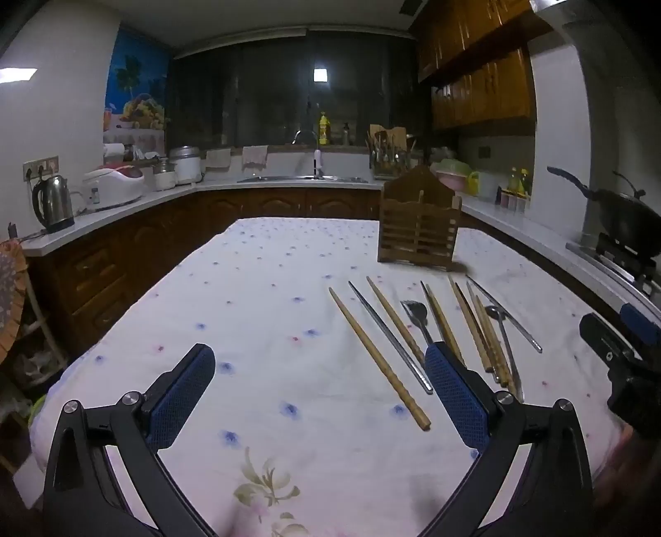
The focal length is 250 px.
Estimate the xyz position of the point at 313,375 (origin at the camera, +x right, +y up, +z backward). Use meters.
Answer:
(-0.004, -0.092, -0.214)

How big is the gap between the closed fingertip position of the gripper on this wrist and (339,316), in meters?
0.174

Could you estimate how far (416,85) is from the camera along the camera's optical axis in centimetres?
166.4

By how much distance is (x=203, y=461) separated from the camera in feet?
0.415

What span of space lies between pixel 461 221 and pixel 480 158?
1019 millimetres

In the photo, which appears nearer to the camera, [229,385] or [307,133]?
[229,385]

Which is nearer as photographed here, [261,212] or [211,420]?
[211,420]

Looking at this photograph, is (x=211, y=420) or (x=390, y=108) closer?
(x=211, y=420)

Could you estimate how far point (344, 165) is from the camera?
183.1 cm

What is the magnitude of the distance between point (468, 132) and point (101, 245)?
7.459 ft

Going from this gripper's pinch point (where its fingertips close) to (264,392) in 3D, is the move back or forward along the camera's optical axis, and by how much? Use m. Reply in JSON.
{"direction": "forward", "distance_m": 0.062}

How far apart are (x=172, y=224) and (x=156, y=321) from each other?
1178mm

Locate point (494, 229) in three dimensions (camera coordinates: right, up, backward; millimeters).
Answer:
(593, 143, -702)

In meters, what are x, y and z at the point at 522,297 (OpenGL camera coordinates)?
(0.346, -0.044, -0.328)

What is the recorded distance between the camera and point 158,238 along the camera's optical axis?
111.0cm

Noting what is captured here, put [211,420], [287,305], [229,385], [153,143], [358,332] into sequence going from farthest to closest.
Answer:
1. [153,143]
2. [287,305]
3. [358,332]
4. [229,385]
5. [211,420]

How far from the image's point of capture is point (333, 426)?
16.5 cm

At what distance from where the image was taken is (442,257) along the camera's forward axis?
0.425 metres

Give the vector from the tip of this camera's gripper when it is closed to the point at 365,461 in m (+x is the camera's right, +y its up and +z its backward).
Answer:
(0.033, -0.094, -0.006)

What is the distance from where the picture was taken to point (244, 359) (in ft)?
0.746

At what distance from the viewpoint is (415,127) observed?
1.810 m

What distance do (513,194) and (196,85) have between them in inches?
103.53

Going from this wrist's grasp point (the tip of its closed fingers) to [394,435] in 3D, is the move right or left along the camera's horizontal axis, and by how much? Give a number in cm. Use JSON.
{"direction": "right", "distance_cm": 5.6}

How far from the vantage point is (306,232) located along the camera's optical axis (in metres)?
0.627

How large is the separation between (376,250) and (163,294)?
0.408 meters

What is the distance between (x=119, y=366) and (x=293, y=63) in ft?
7.898

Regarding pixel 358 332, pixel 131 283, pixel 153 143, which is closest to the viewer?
pixel 358 332
